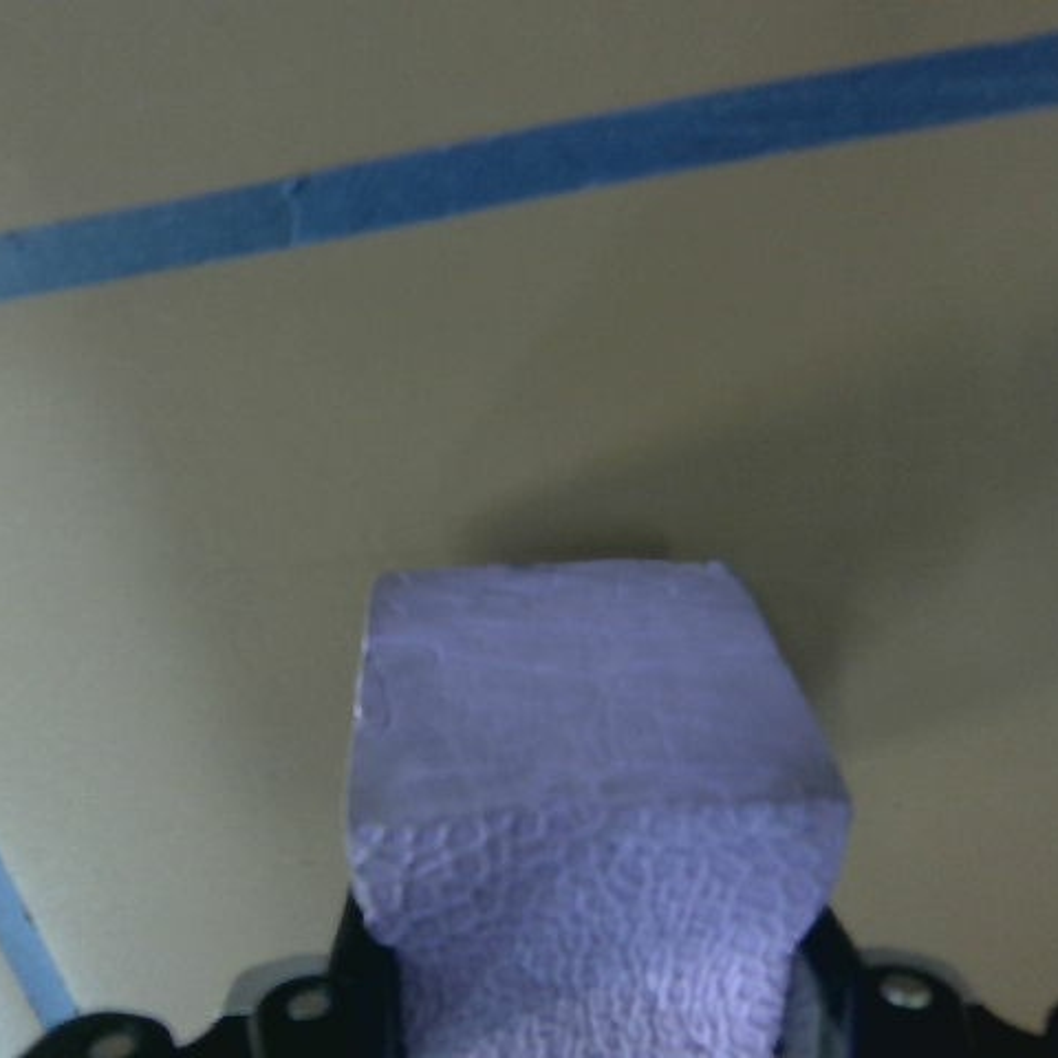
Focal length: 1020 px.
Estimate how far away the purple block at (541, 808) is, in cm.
11.4
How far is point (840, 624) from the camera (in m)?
0.18
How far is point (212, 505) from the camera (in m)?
0.17
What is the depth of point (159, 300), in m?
0.16
